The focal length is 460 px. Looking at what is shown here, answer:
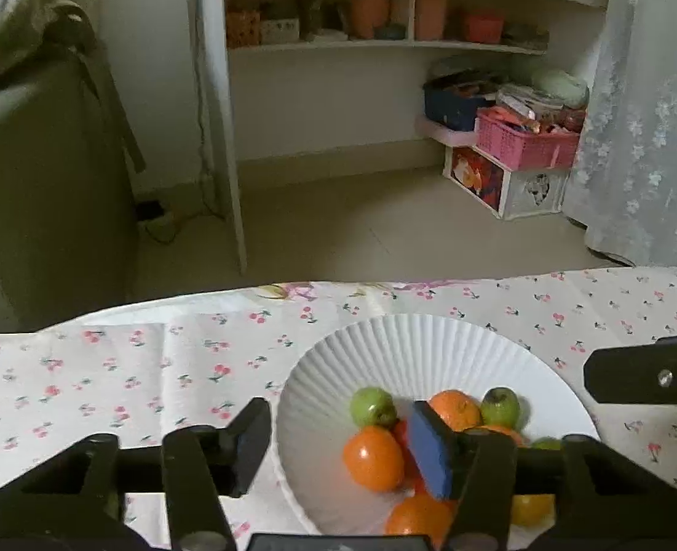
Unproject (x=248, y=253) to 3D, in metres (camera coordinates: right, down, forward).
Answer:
(-0.206, -0.052, 1.044)

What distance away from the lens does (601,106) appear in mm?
925

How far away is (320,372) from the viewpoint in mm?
284

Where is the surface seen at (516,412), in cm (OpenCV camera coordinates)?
(11.3, 8.5, 26.6)

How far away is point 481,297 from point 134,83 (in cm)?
97.2

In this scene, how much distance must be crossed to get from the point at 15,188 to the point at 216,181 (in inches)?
25.85

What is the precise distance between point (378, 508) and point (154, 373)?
203mm

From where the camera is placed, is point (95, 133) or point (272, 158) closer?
point (95, 133)

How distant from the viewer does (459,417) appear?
0.879ft

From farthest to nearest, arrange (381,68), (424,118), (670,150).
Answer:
1. (424,118)
2. (381,68)
3. (670,150)

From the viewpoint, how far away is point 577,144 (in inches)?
41.93

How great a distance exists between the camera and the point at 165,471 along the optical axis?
0.262ft

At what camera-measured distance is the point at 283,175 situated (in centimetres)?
129.7

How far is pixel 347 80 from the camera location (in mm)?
1207

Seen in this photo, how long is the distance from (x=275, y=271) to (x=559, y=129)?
80.0 centimetres

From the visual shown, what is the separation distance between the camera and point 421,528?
18.9 cm

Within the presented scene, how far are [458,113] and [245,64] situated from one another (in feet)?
1.93

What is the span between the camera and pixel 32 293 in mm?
378

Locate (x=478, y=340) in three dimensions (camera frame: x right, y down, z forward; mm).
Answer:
(104, 47, 326)

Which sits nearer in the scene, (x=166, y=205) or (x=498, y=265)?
(x=498, y=265)

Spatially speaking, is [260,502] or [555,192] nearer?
[260,502]

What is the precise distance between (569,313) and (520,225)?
84.2 centimetres

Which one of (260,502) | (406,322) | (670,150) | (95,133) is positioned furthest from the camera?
(670,150)
